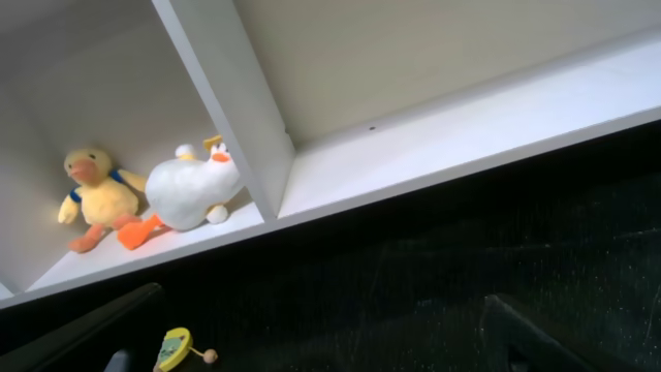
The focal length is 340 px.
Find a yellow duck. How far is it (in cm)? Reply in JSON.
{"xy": [106, 199], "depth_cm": 42.5}
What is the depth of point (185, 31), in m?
0.245
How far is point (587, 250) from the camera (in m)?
0.277
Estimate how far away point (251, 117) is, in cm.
33.8
